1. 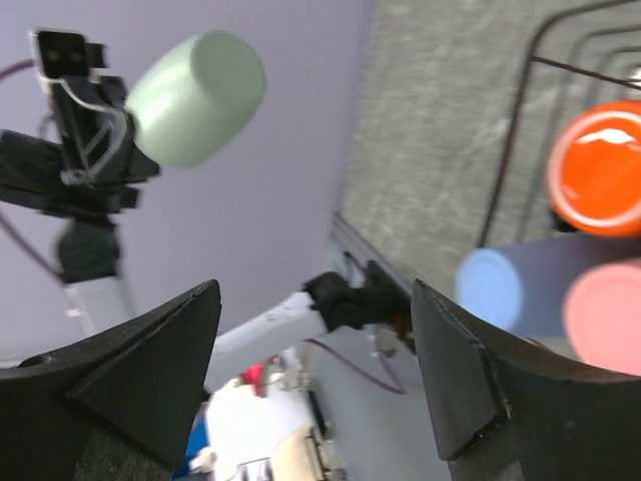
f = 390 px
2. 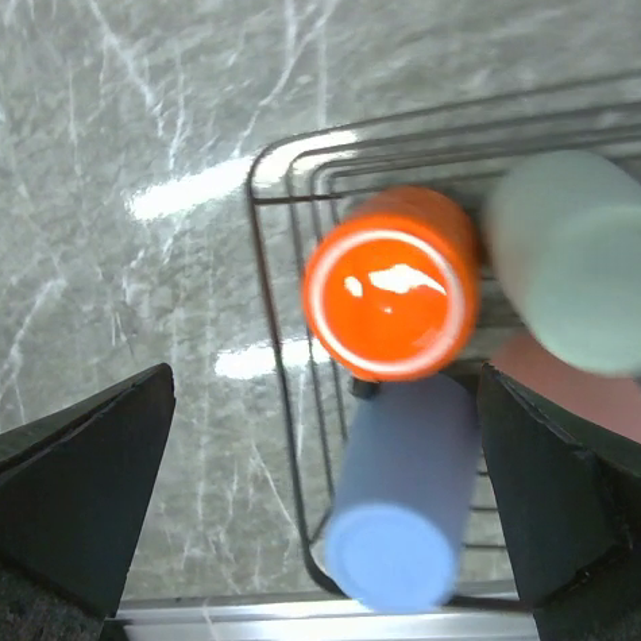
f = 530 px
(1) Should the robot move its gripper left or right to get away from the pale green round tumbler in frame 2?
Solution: Left
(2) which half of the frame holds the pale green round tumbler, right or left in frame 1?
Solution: Left
